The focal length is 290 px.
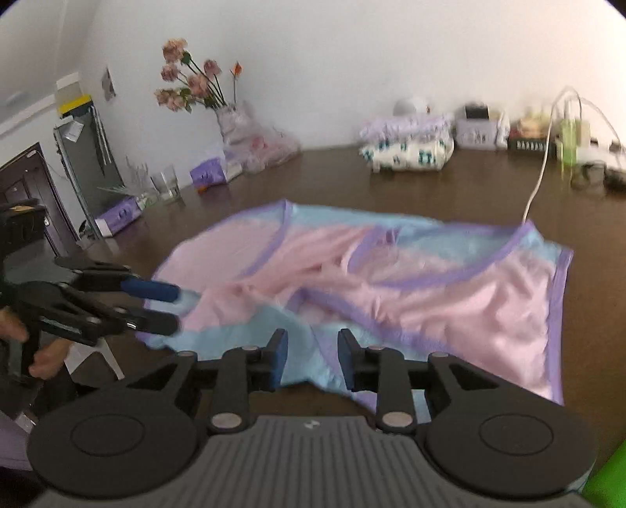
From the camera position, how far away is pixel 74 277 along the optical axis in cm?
20.3

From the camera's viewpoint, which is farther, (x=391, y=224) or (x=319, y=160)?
(x=319, y=160)

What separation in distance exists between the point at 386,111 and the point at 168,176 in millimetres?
710

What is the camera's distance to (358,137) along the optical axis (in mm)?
816

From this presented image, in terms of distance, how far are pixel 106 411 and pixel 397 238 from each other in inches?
11.42

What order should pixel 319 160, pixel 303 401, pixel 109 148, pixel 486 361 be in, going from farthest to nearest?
pixel 109 148 → pixel 319 160 → pixel 303 401 → pixel 486 361

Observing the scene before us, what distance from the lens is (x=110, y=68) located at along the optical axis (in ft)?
4.904

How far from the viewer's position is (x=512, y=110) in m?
0.498

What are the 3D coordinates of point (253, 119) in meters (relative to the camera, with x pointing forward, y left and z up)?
(0.994, 0.231, 0.565)

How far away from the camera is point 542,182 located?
341 mm

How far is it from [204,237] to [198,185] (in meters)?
0.476

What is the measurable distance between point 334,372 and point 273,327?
73 mm

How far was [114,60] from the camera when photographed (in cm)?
139.8

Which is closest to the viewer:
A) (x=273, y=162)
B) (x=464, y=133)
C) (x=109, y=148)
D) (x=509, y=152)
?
(x=509, y=152)

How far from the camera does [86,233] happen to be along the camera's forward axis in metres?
3.249

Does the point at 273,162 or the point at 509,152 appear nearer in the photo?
the point at 509,152

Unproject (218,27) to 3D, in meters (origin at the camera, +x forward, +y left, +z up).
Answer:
(0.794, 0.369, 0.927)

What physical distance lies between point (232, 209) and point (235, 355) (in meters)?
0.525

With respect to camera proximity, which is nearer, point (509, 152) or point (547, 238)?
point (547, 238)

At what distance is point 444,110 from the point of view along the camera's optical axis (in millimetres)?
613

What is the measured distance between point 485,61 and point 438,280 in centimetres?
61.8

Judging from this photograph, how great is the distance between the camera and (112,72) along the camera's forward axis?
4.970 ft

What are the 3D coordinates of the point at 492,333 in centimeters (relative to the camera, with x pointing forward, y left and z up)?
(17.0, -12.3, -4.6)
